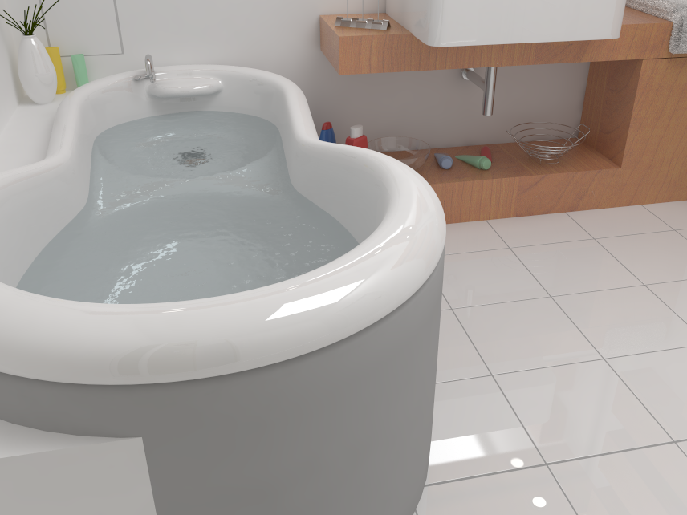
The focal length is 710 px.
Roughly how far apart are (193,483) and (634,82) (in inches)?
87.8

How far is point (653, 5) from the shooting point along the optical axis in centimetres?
258

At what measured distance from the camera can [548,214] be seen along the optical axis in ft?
9.07

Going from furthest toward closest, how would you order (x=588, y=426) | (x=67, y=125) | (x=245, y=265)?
(x=67, y=125)
(x=588, y=426)
(x=245, y=265)

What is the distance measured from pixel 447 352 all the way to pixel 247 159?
0.81 m

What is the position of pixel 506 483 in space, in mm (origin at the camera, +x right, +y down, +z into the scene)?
(365, 505, 1568)

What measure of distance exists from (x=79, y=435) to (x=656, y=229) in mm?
2283

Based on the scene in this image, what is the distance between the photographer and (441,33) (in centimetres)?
215

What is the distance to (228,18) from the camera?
253 centimetres

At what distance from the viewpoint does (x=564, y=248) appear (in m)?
2.52

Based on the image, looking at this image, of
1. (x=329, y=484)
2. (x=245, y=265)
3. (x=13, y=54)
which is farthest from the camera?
(x=13, y=54)

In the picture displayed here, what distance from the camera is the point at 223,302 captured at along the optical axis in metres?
1.02

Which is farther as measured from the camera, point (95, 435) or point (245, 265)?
point (245, 265)

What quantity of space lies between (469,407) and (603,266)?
909mm

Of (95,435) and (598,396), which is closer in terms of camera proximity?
(95,435)

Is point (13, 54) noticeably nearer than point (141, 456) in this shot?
No

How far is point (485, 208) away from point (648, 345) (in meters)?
0.88

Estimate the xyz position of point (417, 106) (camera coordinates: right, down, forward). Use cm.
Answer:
(30, -60, 283)

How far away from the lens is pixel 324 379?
107 centimetres

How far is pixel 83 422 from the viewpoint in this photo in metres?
1.01

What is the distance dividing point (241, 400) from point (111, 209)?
96 centimetres

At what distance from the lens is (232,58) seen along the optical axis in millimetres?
2602

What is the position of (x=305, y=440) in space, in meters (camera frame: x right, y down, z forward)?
(-0.06, 0.29, 1.11)
